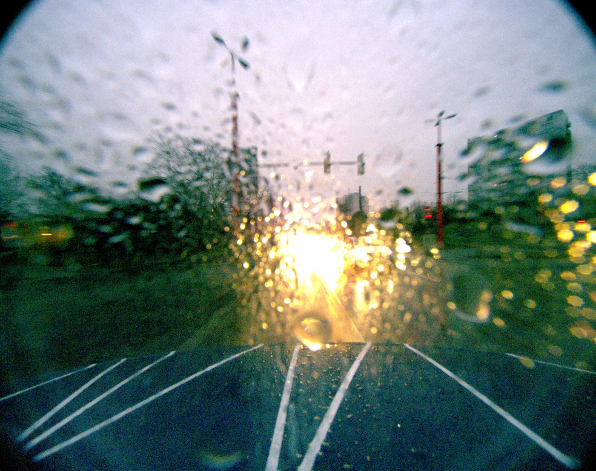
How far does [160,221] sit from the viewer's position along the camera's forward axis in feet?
66.6

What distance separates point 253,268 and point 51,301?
24.1 ft

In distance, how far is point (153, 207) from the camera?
65.0 ft

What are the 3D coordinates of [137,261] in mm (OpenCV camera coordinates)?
(-12010, 1776, 15513)

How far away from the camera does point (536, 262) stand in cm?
1073

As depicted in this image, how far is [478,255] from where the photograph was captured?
47.1 feet

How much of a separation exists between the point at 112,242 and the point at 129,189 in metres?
5.07

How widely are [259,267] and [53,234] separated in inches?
799

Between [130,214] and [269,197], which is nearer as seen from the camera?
[130,214]

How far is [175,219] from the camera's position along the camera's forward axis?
888 inches

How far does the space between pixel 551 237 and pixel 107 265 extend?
228 ft

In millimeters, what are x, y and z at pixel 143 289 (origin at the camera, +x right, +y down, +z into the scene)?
(-5449, 1802, 7320)

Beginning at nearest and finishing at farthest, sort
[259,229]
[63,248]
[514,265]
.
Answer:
[514,265]
[63,248]
[259,229]

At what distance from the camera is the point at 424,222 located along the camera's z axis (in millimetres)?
15562

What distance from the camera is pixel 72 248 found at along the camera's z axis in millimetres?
16716

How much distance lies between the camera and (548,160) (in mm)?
71023

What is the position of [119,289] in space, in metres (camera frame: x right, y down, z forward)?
(-6.37, 1.83, 7.41)

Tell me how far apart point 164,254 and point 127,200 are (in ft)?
22.9

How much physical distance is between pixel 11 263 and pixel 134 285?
45.3 ft

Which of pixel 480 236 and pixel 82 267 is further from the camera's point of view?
pixel 480 236

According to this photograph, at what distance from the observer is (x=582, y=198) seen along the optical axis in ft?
186

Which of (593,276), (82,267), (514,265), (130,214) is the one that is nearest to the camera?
(593,276)
